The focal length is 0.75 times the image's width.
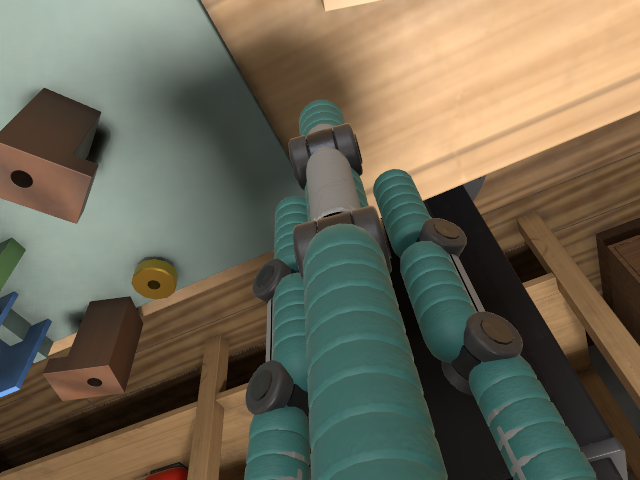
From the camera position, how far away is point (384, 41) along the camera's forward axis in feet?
0.877

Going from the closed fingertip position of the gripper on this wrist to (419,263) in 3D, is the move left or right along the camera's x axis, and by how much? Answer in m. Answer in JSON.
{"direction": "right", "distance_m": 0.022}

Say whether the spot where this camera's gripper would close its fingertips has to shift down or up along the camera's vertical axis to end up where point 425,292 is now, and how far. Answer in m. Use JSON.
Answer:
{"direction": "down", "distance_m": 0.032}

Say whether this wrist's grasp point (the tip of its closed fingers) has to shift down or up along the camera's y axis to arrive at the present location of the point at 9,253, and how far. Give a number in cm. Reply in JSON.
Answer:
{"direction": "down", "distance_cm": 2.6}

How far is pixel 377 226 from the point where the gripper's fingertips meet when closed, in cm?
8.1

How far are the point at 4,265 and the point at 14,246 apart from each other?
1.8 cm

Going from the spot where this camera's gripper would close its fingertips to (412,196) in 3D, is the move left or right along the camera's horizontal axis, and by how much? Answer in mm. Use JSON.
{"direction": "right", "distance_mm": 25}

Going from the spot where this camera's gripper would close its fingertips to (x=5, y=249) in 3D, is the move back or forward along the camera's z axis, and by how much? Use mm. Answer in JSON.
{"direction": "forward", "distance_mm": 132}

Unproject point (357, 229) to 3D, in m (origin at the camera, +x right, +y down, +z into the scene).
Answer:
(0.007, -0.002, 0.092)

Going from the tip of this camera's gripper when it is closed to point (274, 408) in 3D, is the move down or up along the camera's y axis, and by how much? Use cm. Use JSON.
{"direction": "down", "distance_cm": 6.0}

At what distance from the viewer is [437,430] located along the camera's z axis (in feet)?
2.032

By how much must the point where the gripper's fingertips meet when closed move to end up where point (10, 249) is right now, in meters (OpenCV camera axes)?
(-0.205, 0.023, 0.135)

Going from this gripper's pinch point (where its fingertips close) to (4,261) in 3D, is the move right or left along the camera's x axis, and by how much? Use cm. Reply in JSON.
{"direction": "left", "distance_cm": 20.4}

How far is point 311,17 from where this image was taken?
25.7 centimetres

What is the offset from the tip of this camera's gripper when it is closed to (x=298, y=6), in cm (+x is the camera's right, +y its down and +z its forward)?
(-1.8, -10.4, 7.8)

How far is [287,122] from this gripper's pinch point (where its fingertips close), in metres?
0.131

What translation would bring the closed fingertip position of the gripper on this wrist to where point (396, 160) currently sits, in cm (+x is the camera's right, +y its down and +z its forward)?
(4.2, -3.4, 13.9)

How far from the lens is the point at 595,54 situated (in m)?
0.282
